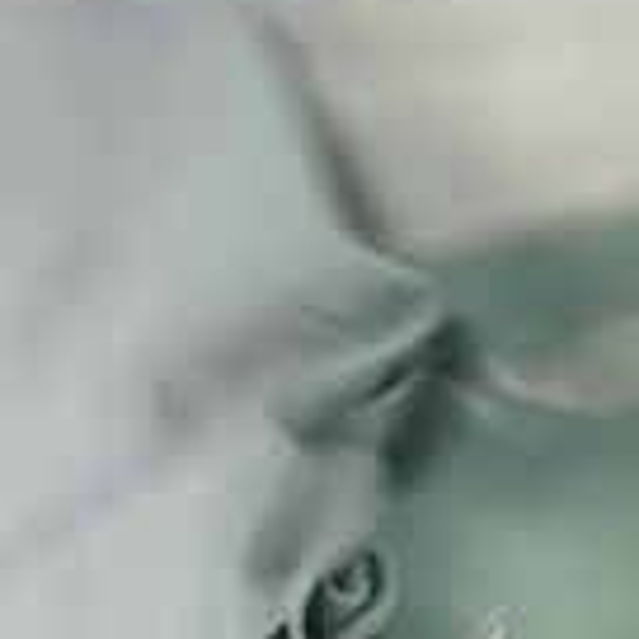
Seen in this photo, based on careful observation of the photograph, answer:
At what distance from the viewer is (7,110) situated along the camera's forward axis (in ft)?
0.65

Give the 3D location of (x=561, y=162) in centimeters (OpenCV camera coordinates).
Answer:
(3.2, -2.1, 14.7)

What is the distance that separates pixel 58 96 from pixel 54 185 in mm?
17

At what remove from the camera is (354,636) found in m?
0.18

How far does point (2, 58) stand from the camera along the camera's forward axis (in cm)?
19.4

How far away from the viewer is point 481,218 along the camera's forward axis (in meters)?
0.16

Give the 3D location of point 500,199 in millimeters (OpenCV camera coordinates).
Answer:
(25, -17, 154)

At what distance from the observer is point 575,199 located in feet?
0.49

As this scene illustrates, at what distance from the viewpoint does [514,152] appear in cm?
15.0

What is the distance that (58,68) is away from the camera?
0.618ft

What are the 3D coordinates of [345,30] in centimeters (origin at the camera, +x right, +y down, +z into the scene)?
(0.4, -4.0, 15.7)

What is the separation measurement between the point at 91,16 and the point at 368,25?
0.05 m

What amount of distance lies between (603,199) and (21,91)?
10.5 cm

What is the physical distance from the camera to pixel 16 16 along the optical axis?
0.19 metres

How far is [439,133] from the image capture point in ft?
0.51
